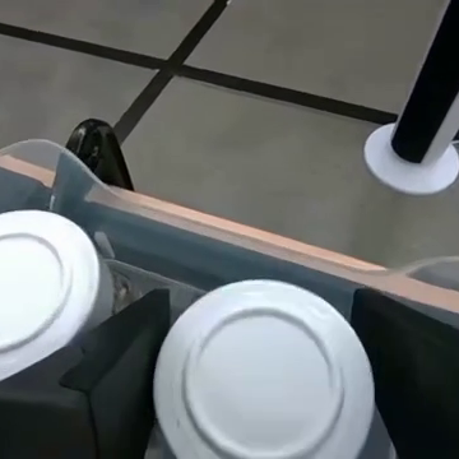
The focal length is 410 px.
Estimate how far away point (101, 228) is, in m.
0.205
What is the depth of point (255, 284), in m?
0.096
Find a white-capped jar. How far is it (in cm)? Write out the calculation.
Position in the image: (265, 388)
Opposite edges: (156, 369), (370, 369)
Apparent size = 370 − 156 = 214 px
True size ≈ 4.5 cm
Depth = focal length × true size ÷ apparent size = 410 × 4.5 ÷ 214 = 8.6 cm
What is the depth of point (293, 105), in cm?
150.9
